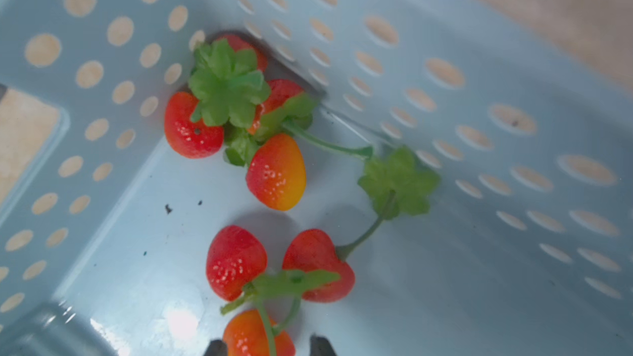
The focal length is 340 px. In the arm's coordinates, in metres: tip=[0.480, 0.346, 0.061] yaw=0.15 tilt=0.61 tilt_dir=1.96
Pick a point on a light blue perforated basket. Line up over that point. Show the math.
Light blue perforated basket: pixel (554, 307)
Spot straight below the gripper: (287, 303)
Offset right in the picture ≈ 0.091 m
Offset up in the picture ≈ 0.002 m
Picture right, in the arm's axes = (cos(yaw), sin(yaw)) = (cos(0.15), sin(0.15)) = (0.989, 0.149)
Picture up, in the arm's axes = (-sin(yaw), cos(yaw)) = (-0.149, 0.989)
Move = offset right * picture right + offset up * picture up = 0.091 * (0.989, 0.149) + 0.002 * (-0.149, 0.989) = (0.090, 0.016) m
Goal = tip + move = (0.480, 0.346) + (0.090, 0.016) = (0.570, 0.362) m
Length of the move = sqrt(0.090^2 + 0.016^2) = 0.091 m
Lined up already (within 0.02 m)? 0.091 >= 0.02, so no
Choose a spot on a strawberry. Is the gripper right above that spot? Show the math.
Strawberry: pixel (194, 139)
Spot straight below the gripper: (287, 303)
Offset right in the picture ≈ -0.033 m
Offset up in the picture ≈ 0.057 m
Picture right, in the arm's axes = (cos(yaw), sin(yaw)) = (cos(0.15), sin(0.15)) = (0.989, 0.149)
Picture up, in the arm's axes = (-sin(yaw), cos(yaw)) = (-0.149, 0.989)
Move = offset right * picture right + offset up * picture up = -0.033 * (0.989, 0.149) + 0.057 * (-0.149, 0.989) = (-0.041, 0.051) m
Goal = tip + move = (0.480, 0.346) + (-0.041, 0.051) = (0.439, 0.397) m
Length of the move = sqrt((-0.041)^2 + 0.051^2) = 0.065 m
Lined up (within 0.02 m)? 0.065 >= 0.02, so no
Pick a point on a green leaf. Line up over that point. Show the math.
Green leaf: pixel (228, 84)
Spot straight below the gripper: (287, 303)
Offset right in the picture ≈ -0.017 m
Offset up in the picture ≈ 0.071 m
Picture right, in the arm's axes = (cos(yaw), sin(yaw)) = (cos(0.15), sin(0.15)) = (0.989, 0.149)
Picture up, in the arm's axes = (-sin(yaw), cos(yaw)) = (-0.149, 0.989)
Move = offset right * picture right + offset up * picture up = -0.017 * (0.989, 0.149) + 0.071 * (-0.149, 0.989) = (-0.027, 0.068) m
Goal = tip + move = (0.480, 0.346) + (-0.027, 0.068) = (0.453, 0.414) m
Length of the move = sqrt((-0.027)^2 + 0.068^2) = 0.073 m
Lined up already (within 0.02 m)? 0.073 >= 0.02, so no
